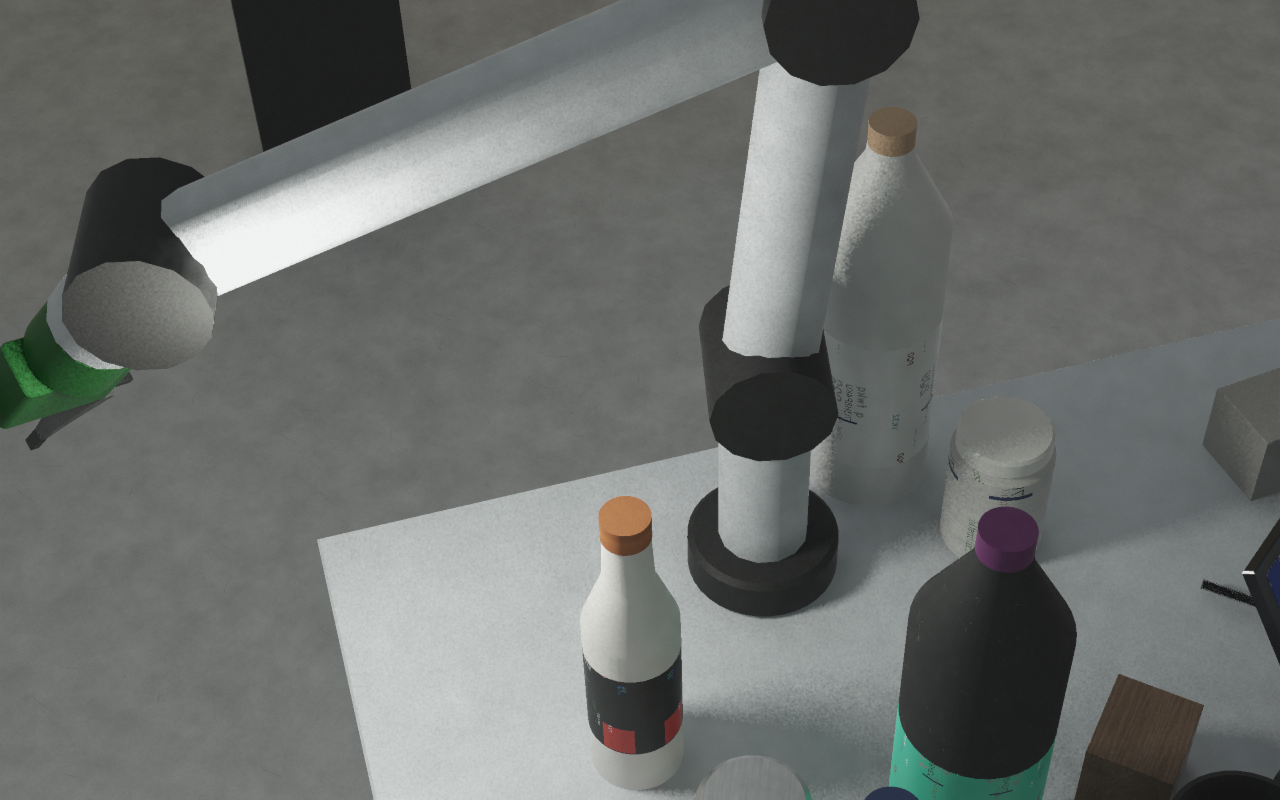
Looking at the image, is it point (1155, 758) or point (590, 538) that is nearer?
point (1155, 758)

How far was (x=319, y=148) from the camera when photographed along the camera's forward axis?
1007 mm

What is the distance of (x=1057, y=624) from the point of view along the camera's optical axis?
981mm

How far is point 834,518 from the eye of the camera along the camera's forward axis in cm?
132.7

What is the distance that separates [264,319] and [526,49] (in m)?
1.838

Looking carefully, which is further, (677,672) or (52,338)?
(677,672)

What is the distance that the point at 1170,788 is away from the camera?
113.8cm

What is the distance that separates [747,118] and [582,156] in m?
0.278

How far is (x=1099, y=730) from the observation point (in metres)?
1.163

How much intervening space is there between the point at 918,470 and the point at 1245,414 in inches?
9.12

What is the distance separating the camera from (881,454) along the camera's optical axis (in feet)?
4.387

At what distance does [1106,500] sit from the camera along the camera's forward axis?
1.373 meters

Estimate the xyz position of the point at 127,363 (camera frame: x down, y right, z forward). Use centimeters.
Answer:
(-2.0, -27.9, 103.8)

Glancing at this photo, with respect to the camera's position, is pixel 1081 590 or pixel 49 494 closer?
pixel 1081 590

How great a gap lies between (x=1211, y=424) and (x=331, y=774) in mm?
1213

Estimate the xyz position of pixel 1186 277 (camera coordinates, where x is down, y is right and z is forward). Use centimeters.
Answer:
(-17.8, 79.5, 277.7)

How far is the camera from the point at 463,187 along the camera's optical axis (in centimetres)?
101.7

